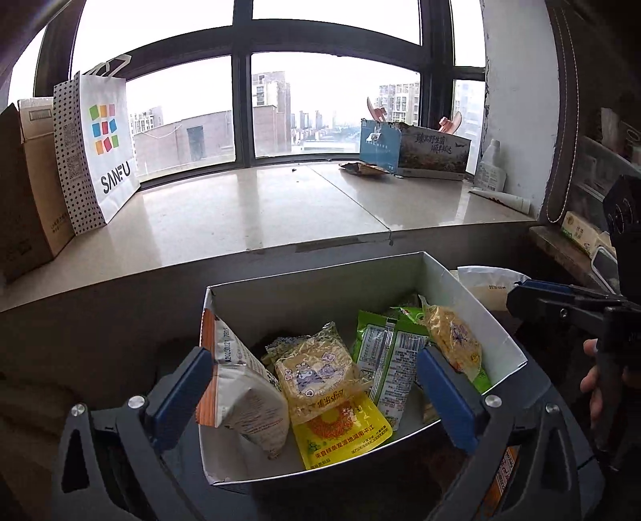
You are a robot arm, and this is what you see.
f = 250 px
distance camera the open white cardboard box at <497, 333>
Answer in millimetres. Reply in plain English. The z-distance from the camera to the open white cardboard box at <497, 333> is 204 millimetres.
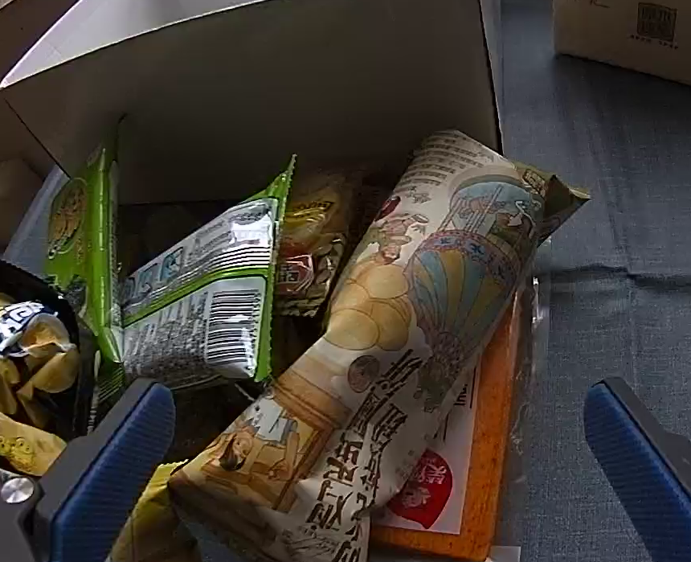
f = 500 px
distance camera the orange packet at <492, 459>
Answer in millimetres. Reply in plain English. The z-distance from the camera to the orange packet at <492, 459> is 161 millimetres.
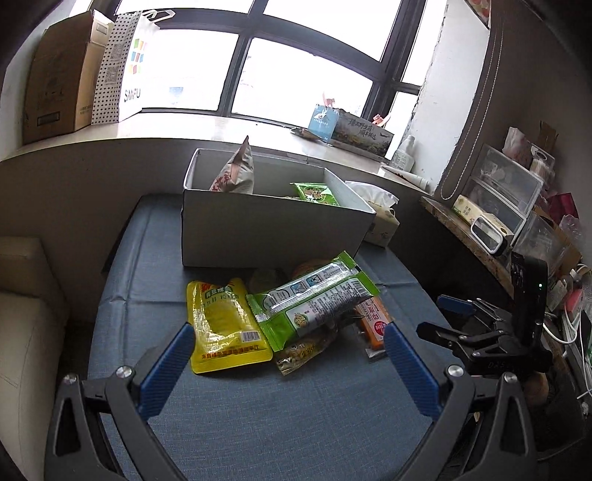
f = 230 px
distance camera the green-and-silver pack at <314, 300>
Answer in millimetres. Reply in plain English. The z-distance from the camera to the green-and-silver pack at <314, 300> is 257 millimetres.
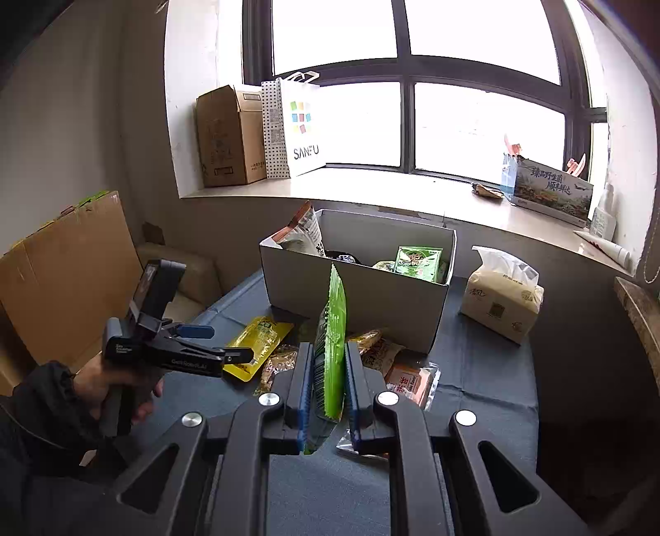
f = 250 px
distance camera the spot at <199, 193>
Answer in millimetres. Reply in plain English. The z-distance from the camera to the spot at <199, 193> is 815 millimetres.
